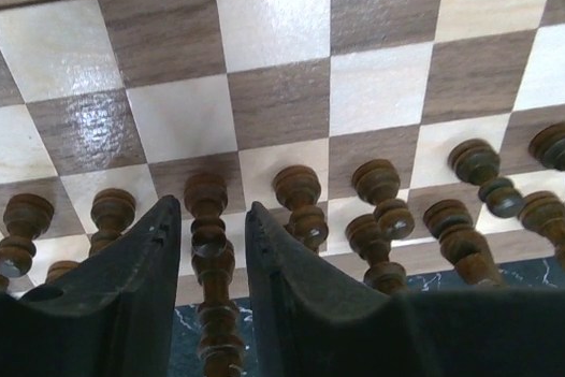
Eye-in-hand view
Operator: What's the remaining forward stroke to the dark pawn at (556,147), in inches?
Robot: Around 0.7 inches.
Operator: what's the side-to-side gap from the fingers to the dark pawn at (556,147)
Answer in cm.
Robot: Right: 11.6 centimetres.
